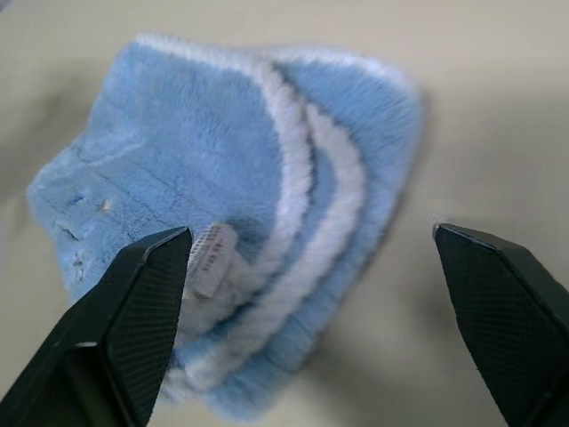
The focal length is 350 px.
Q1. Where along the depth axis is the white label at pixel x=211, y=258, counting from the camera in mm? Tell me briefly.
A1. Close to 109 millimetres.

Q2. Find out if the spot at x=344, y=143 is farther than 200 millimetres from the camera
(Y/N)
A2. N.

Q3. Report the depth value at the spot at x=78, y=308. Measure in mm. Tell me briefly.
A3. It's about 61 millimetres away.

